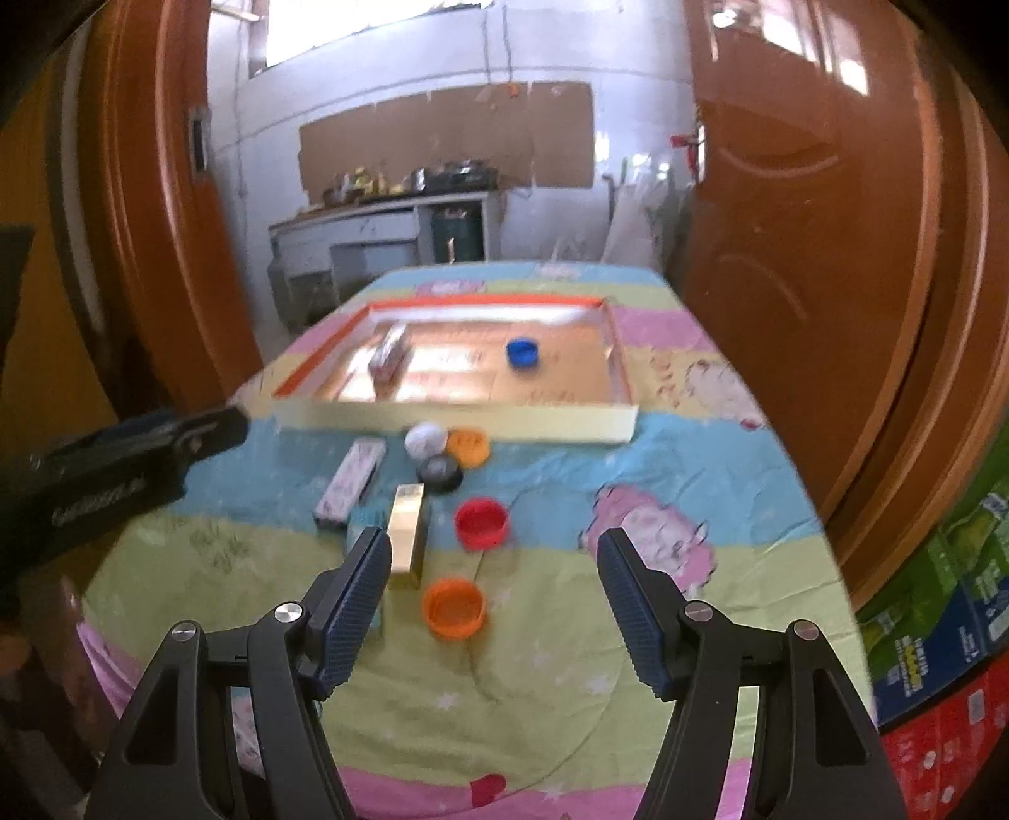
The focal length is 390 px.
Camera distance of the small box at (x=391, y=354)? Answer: About 0.363 meters
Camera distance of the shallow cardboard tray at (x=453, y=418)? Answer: About 0.278 meters
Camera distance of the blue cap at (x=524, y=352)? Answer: About 0.363 meters
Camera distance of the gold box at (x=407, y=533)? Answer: About 0.202 meters
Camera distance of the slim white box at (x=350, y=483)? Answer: About 0.245 meters
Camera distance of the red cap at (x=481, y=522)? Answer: About 0.218 meters
